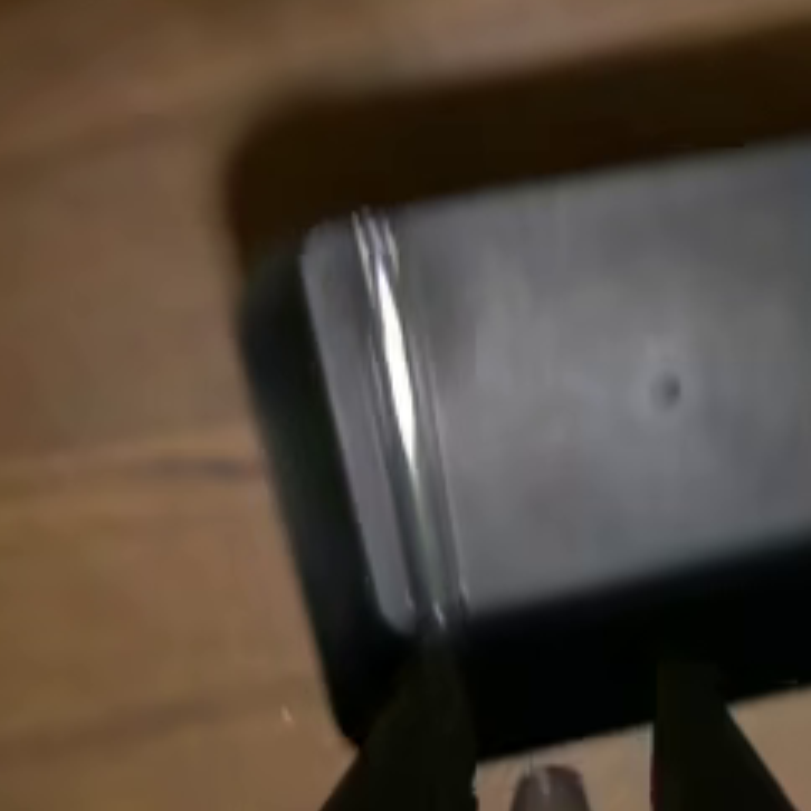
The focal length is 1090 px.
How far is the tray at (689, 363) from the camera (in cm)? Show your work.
Actual size: about 13.4 cm
Opposite edges: (648, 167), (759, 695)
Apparent size = sqrt((759 - 648)^2 + (695 - 167)^2) = 540 px
Depth = focal length * actual size / apparent size = 1090 * 13.4 / 540 = 27.0 cm
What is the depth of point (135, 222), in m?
0.241
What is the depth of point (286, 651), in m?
0.278
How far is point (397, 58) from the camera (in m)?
0.238
